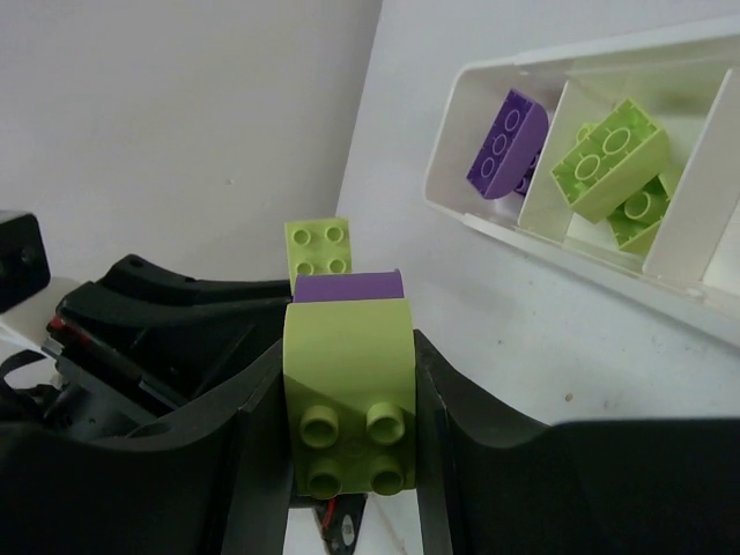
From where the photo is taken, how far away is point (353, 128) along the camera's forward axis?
0.79m

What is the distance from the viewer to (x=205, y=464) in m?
0.06

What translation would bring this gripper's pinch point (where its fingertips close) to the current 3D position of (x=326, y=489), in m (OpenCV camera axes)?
(-0.006, 0.034, -0.034)

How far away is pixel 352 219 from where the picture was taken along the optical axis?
0.65 metres

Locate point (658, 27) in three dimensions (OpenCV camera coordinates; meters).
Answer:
(0.154, -0.136, 0.243)

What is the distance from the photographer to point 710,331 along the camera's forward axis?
0.457ft

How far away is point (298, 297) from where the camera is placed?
0.13 metres

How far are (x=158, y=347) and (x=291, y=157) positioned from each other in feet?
1.94

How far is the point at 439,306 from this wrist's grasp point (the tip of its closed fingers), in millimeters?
260

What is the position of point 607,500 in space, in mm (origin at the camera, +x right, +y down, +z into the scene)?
(16, 15, 31)

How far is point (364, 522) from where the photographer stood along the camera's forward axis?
465mm

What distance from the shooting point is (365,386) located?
10.9 centimetres

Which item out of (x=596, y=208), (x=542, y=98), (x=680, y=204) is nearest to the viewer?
(x=680, y=204)

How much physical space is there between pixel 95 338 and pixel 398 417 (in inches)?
6.82

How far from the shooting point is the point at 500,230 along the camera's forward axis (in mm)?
240

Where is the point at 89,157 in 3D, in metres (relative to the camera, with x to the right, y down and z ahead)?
(-0.413, -0.180, 0.661)

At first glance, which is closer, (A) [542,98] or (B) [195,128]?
(A) [542,98]

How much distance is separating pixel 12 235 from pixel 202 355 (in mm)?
108

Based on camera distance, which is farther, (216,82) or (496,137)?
(216,82)

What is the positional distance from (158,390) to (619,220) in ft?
0.77

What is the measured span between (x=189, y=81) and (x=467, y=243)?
54.3 cm

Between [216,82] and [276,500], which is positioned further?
[216,82]

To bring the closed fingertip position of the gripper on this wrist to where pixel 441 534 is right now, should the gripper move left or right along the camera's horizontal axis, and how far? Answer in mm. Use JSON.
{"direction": "right", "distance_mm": 17}

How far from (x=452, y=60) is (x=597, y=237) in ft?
0.92

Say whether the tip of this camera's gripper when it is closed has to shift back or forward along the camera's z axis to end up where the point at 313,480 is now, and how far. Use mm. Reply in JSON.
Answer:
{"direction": "back", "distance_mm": 33}

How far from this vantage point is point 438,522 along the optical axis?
75mm

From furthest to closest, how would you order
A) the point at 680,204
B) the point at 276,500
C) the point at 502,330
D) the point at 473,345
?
1. the point at 473,345
2. the point at 502,330
3. the point at 680,204
4. the point at 276,500
